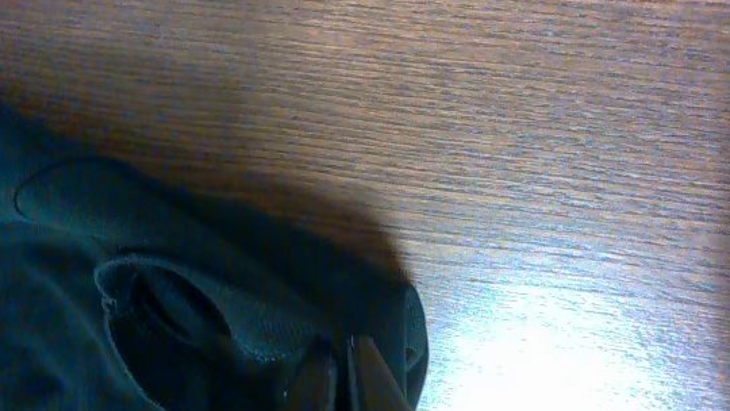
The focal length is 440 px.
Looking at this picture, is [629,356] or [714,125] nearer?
[714,125]

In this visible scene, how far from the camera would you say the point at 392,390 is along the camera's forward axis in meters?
0.07

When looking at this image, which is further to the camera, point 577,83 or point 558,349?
point 558,349

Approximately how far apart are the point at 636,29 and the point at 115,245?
0.21 m

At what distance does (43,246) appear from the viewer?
182mm

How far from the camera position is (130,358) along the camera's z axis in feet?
0.60

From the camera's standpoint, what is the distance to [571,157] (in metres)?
0.17

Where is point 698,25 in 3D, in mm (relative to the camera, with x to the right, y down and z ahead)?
(113, -61, 152)

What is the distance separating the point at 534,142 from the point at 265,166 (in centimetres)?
10.2

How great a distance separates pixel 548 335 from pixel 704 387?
0.208ft

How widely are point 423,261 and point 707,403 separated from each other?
0.12m

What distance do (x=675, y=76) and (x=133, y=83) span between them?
0.20 meters

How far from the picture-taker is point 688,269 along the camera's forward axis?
170 mm

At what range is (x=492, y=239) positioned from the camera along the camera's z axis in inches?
6.81

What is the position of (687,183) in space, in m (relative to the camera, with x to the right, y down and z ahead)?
(0.116, -0.008, 0.164)

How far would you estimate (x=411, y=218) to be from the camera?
17.3 cm

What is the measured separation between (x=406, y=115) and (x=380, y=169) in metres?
0.02

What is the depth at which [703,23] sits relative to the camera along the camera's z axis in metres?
0.15

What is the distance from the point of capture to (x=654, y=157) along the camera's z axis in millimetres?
163

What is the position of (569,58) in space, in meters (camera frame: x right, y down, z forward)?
(0.072, -0.052, 0.157)

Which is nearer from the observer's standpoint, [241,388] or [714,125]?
[714,125]
